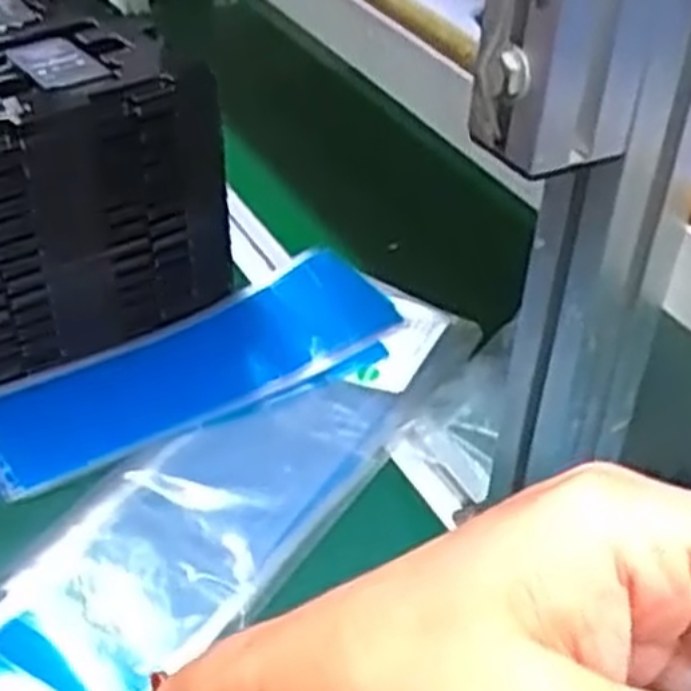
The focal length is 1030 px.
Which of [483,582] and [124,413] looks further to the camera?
[124,413]

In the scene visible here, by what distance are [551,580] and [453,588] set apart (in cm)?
1.9

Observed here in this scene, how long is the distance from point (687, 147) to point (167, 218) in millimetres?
354

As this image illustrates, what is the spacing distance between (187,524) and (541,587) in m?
0.369

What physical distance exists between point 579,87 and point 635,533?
0.196 meters

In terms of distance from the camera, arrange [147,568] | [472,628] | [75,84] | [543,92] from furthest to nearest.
[75,84], [147,568], [543,92], [472,628]

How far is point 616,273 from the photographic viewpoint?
0.408 metres

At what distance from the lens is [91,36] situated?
0.651 meters

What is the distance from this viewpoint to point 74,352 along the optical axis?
65.5 centimetres

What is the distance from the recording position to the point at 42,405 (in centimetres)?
63.6

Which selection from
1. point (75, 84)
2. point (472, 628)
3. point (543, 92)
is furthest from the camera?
point (75, 84)

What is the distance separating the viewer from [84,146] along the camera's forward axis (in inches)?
22.86

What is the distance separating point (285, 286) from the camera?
709 millimetres

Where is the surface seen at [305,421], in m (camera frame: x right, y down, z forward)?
(-0.024, 0.046, 0.611)

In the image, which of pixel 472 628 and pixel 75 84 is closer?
pixel 472 628

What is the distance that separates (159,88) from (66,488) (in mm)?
235

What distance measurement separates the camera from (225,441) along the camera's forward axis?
60.2 cm

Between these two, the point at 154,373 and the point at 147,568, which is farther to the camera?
the point at 154,373

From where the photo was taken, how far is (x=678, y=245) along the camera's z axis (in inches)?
16.15

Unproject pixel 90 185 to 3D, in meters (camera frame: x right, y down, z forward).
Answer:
(-0.150, -0.094, 0.601)

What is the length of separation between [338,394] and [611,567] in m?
0.441

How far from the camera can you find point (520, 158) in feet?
1.185

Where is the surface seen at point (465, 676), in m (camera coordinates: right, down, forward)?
(0.022, 0.060, 0.185)
